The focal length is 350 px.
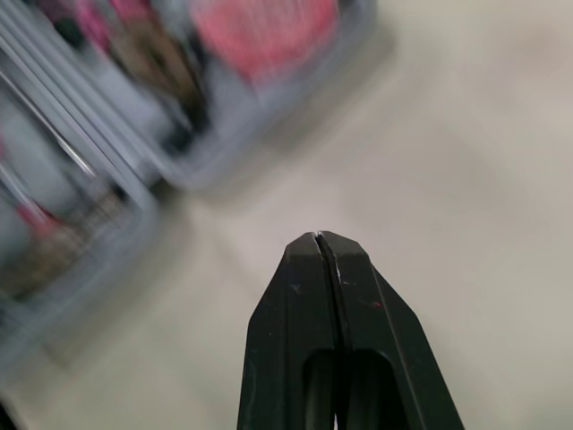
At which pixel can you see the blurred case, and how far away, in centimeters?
(98, 135), 14.7 centimeters

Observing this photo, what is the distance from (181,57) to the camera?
145mm

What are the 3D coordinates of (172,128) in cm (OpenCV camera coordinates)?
(-4.7, -3.5, 14.3)

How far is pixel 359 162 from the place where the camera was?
144 millimetres

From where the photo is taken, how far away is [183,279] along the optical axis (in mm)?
142

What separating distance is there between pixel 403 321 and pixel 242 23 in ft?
0.43

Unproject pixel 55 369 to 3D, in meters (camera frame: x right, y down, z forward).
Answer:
(-0.095, 0.063, 0.142)

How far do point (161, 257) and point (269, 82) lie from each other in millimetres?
83

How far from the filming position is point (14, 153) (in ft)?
0.49

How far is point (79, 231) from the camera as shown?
141 millimetres

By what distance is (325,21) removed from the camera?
5.56 inches

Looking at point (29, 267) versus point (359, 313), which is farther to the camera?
point (29, 267)

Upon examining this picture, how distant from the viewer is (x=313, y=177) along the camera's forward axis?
0.14m

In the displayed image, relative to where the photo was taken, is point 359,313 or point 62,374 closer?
point 359,313

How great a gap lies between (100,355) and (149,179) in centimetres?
7.4

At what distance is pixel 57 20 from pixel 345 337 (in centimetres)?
19.0

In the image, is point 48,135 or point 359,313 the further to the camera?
point 48,135

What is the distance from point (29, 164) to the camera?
14.7 centimetres
